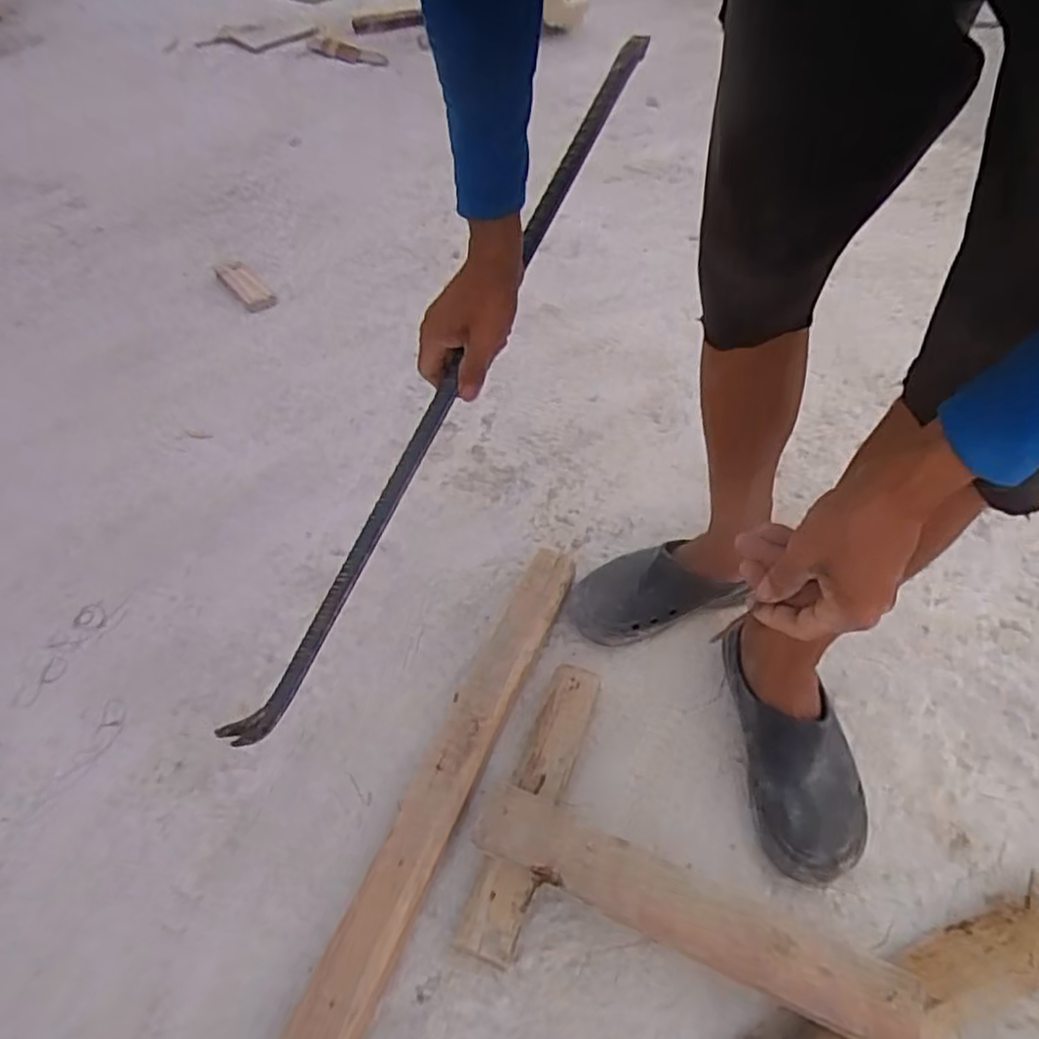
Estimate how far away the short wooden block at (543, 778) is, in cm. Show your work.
Edges: (587, 670), (480, 960)
True span ≈ 31.8 cm
Span in pixels = √((587 - 480)² + (960 - 670)²) = 309 px
Focal length ≈ 700 px
Depth = focal length × true span / span in pixels = 700 × 31.8 / 309 = 72.0 cm
